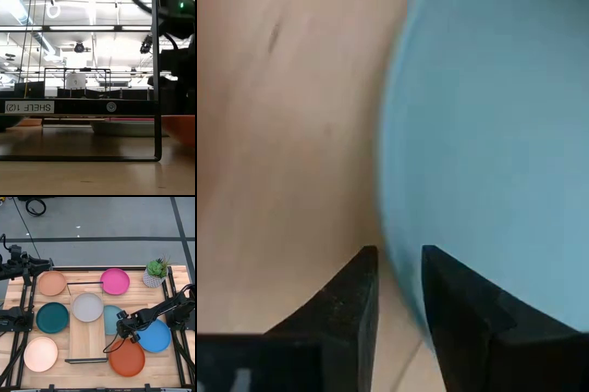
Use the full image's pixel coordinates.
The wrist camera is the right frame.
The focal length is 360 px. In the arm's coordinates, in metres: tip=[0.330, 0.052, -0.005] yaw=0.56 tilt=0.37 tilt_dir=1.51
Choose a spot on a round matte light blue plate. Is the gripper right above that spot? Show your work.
Round matte light blue plate: at (547, 153)
Where the gripper would land: (404, 258)
Offset right in the image ≈ 0.048 m
Offset up in the image ≈ 0.033 m
Image right, in the arm's axes = (cos(yaw), sin(yaw)) = (cos(0.56), sin(0.56)) = (0.847, 0.531)
Image up, in the arm's axes = (-sin(yaw), cos(yaw)) = (-0.531, 0.847)
Move = offset right × image right + offset up × image up = 0.048 × (0.847, 0.531) + 0.033 × (-0.531, 0.847) = (0.023, 0.053) m
Goal = tip + move = (0.330, 0.052) + (0.023, 0.053) = (0.353, 0.105) m
Distance to move = √(0.023² + 0.053²) = 0.058 m
Lined up (within 0.02 m)? 0.058 ≥ 0.02, so no
